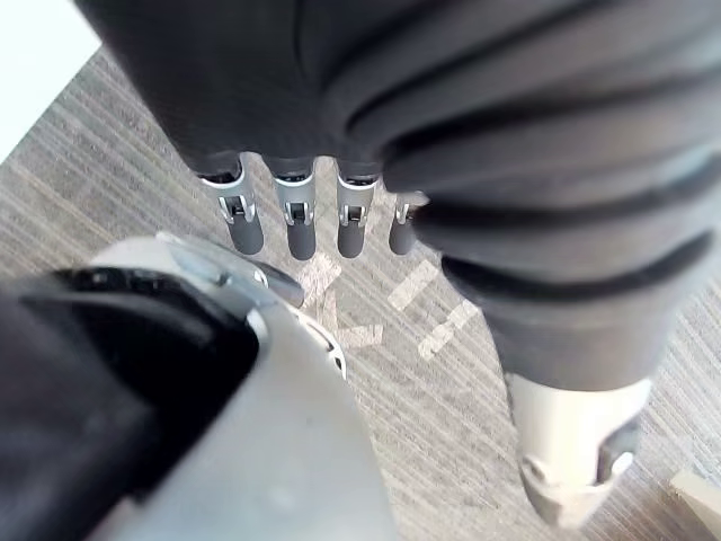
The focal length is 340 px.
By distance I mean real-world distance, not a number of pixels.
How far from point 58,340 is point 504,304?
0.125 meters

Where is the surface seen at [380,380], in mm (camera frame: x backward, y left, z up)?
(-722, -21, -209)

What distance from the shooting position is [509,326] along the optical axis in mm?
72

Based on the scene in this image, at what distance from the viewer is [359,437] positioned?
0.394 feet

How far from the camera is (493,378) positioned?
0.767 m

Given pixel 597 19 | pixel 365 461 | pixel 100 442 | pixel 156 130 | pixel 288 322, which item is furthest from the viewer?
pixel 156 130

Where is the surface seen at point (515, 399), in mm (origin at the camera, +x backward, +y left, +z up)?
(-87, -37, -30)

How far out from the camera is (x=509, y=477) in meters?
0.821

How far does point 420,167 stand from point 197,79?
47mm

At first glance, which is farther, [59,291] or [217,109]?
[59,291]

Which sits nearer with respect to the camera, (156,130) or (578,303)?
(578,303)

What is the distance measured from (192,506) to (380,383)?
67.1 centimetres

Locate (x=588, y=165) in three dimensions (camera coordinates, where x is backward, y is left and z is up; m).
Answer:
(-0.045, -0.029, 0.015)

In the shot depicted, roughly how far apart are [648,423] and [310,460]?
3.561ft

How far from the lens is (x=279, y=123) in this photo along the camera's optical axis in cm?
7.4

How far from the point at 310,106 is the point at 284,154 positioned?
2.3cm

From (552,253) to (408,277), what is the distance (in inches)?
25.04

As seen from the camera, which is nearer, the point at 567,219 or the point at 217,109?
the point at 567,219

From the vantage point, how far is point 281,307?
162mm

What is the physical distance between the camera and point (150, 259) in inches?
6.37

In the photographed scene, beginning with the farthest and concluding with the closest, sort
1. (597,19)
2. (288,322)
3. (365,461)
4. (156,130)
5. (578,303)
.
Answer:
1. (156,130)
2. (288,322)
3. (365,461)
4. (578,303)
5. (597,19)

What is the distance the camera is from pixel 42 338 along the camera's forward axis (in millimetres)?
99

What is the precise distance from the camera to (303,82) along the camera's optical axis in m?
0.062
